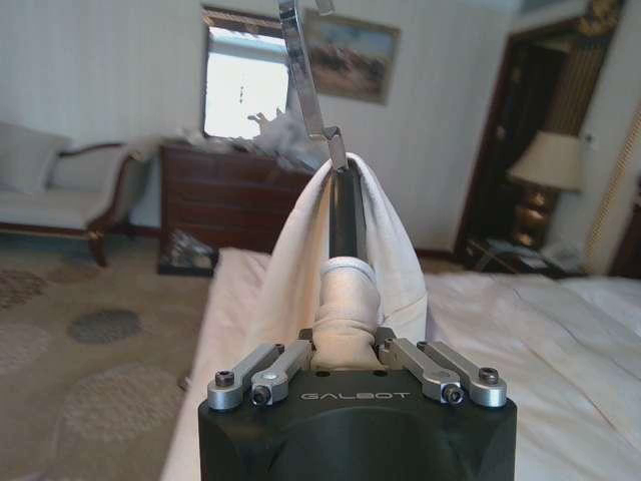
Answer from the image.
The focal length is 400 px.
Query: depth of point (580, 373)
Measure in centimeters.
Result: 114.3 centimeters
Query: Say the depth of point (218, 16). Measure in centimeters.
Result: 292.2 centimeters
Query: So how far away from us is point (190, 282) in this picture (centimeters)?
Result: 275.3 centimeters
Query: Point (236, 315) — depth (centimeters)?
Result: 125.3 centimeters
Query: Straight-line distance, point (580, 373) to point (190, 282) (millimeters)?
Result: 2325 millimeters
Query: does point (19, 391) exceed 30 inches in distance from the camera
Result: yes
